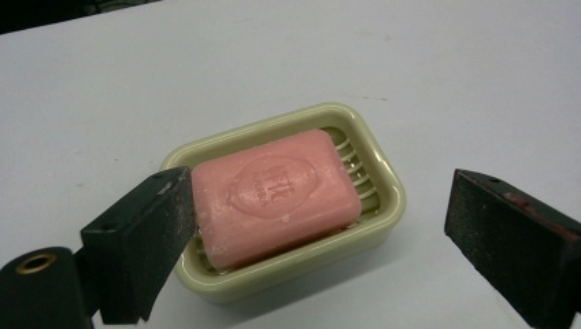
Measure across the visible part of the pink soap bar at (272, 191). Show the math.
Physical size: about 5.1 cm
Edges: (258, 147), (289, 246)
Size in the image = sqrt((289 - 258)^2 + (246 - 147)^2) = 104 px
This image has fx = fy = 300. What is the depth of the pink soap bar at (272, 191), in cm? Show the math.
Depth = focal length * physical size / size in the image = 300 * 5.1 / 104 = 14.7 cm
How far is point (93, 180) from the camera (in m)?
0.193
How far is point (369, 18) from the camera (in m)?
0.270
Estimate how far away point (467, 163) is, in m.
0.199
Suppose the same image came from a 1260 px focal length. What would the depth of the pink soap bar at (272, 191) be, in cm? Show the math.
Depth = focal length * physical size / size in the image = 1260 * 5.1 / 104 = 61.8 cm
